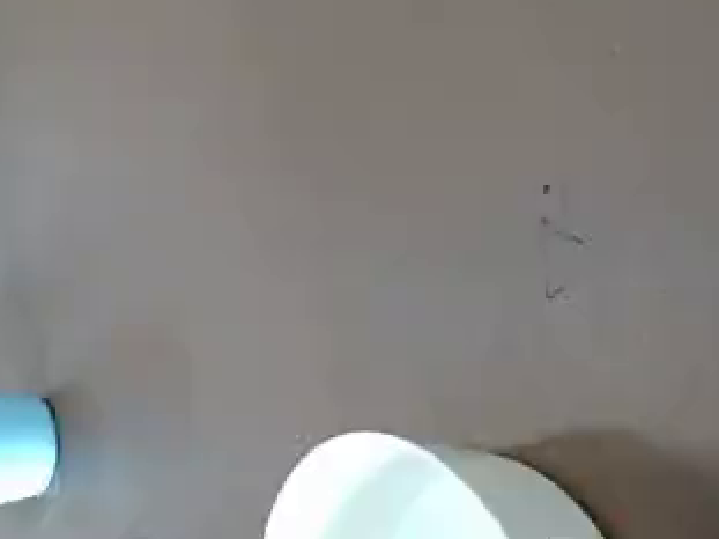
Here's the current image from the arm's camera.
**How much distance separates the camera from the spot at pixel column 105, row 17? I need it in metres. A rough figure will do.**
0.49m or so.

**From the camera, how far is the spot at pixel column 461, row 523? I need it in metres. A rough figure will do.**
Approximately 0.26m.

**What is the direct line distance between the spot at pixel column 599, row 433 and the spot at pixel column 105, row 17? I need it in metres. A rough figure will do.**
Roughly 0.37m in a straight line.

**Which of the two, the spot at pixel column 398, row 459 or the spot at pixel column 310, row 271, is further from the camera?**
Probably the spot at pixel column 310, row 271.

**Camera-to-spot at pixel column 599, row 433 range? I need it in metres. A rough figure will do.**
I'd estimate 0.23m.

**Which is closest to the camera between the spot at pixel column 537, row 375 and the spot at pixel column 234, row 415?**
I'd say the spot at pixel column 537, row 375.

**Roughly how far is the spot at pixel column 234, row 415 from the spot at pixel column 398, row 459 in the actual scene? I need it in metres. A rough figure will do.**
Roughly 0.15m in a straight line.

